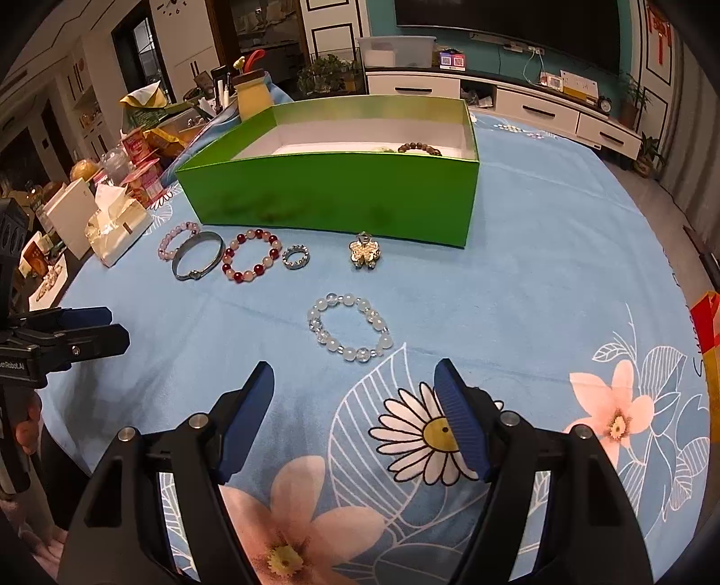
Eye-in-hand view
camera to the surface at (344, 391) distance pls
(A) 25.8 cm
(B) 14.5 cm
B

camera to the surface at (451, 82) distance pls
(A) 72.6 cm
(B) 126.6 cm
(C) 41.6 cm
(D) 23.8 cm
B

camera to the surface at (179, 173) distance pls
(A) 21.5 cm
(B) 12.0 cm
A

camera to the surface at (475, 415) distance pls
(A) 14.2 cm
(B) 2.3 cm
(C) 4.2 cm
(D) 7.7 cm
D

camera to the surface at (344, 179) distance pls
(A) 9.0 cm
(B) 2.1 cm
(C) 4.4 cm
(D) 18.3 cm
D

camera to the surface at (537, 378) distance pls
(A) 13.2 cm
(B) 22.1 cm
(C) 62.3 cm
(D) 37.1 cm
A

